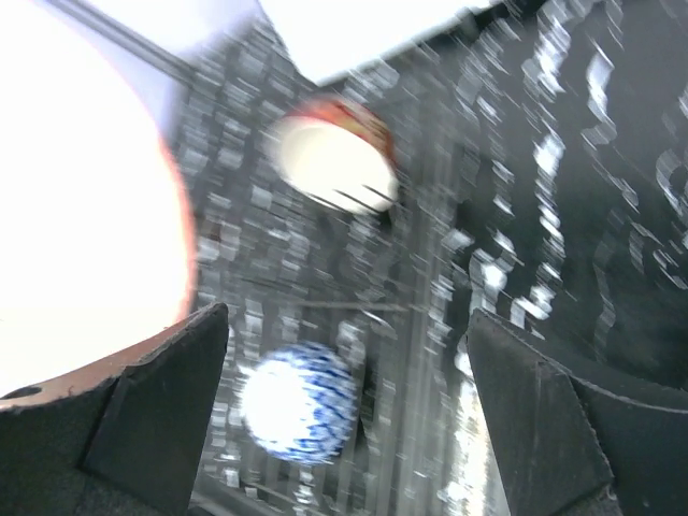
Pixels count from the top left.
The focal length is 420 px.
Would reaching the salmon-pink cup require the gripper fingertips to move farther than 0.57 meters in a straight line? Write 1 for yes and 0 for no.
0
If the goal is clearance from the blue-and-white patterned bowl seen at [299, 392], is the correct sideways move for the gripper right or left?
right
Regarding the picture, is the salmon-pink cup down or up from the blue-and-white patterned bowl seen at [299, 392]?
up
